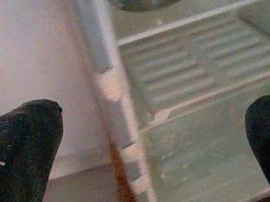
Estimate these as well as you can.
What's the depth of the spot at 142,55 in this frame (meters)?
It's 0.662 m away.

Who's farther from the camera here, the spot at 113,116 or the ribbed shelf at 213,62?
The ribbed shelf at 213,62 is the more distant one.

Which has the lower depth value, the spot at 59,112 or the spot at 208,188?
Going with the spot at 59,112.

